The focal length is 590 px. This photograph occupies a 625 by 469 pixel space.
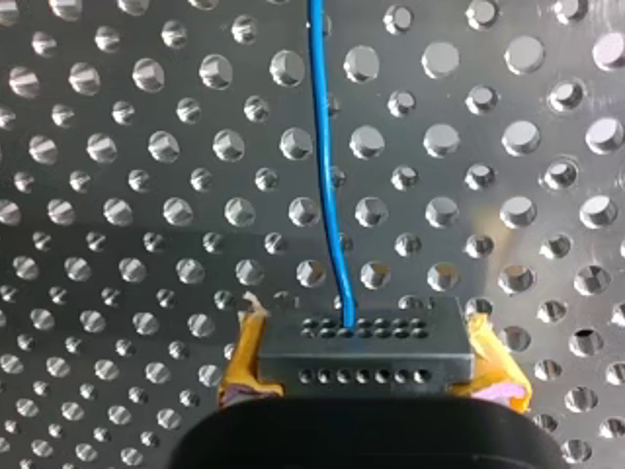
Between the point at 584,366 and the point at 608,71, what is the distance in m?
0.084

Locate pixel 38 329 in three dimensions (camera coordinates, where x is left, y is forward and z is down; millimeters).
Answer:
(97, 217, 34)

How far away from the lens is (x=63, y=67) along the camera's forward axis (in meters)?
0.174

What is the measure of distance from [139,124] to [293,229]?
5.3cm

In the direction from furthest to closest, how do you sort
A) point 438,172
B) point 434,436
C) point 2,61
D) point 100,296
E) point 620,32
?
point 100,296 → point 2,61 → point 438,172 → point 620,32 → point 434,436

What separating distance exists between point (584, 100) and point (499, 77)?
0.071 ft

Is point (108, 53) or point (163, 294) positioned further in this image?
point (163, 294)

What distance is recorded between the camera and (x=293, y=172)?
0.168m

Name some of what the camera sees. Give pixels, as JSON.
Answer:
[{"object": "blue cable", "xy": [329, 196]}]

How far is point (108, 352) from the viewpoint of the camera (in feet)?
0.699

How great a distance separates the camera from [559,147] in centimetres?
14.7

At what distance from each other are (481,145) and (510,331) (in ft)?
0.191

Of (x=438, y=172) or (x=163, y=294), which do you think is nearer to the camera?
(x=438, y=172)

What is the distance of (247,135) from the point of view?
0.168 metres

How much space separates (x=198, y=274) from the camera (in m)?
0.191

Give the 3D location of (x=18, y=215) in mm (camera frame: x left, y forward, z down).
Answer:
(95, 200, -6)

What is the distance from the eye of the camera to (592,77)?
13.9 centimetres

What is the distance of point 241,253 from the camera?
0.602 feet
